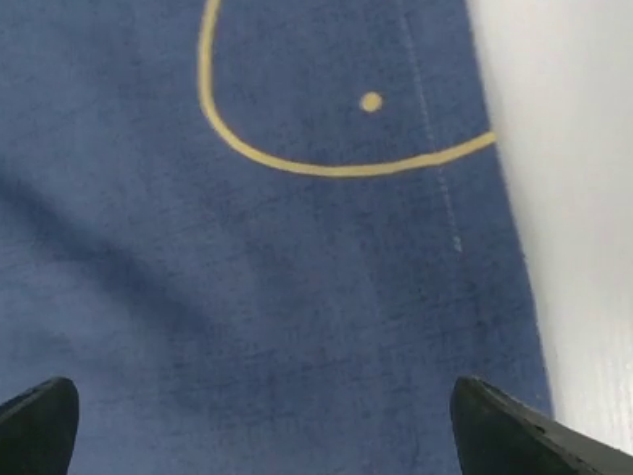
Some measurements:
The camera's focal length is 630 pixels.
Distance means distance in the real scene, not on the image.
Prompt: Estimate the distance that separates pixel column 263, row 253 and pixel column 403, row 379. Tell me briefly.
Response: Best guess: 6.7 centimeters.

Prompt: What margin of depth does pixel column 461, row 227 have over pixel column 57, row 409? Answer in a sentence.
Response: Depth difference is 8.1 centimeters.

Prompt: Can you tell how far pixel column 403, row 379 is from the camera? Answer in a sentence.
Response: Its depth is about 20.9 centimeters.

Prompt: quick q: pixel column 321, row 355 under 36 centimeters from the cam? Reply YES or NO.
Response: YES

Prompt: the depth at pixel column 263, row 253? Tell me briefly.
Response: About 23.0 centimeters.

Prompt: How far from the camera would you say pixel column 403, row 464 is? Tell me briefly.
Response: 20.7 centimeters or so.

